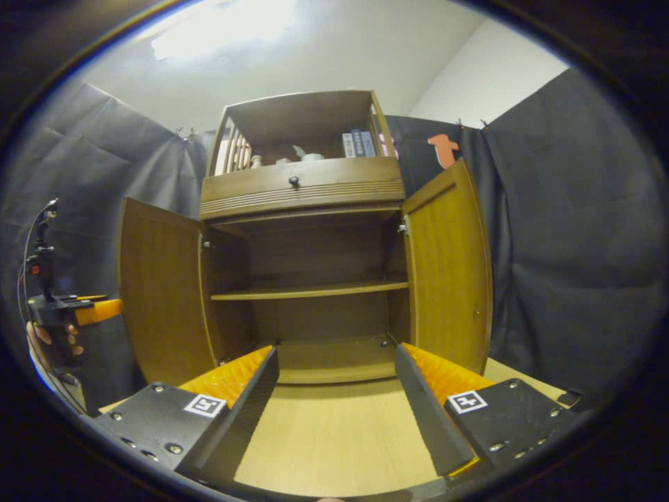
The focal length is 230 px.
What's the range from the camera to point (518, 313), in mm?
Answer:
850 millimeters from the camera.
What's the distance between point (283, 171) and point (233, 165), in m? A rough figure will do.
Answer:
Roughly 0.37 meters in a straight line.
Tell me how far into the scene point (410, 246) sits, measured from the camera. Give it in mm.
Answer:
Depth: 551 millimeters.
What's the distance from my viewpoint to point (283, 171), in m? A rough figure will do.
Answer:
Looks like 0.55 meters.
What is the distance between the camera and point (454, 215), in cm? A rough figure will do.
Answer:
Roughly 33 centimeters.
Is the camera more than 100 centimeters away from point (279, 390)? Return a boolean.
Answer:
False
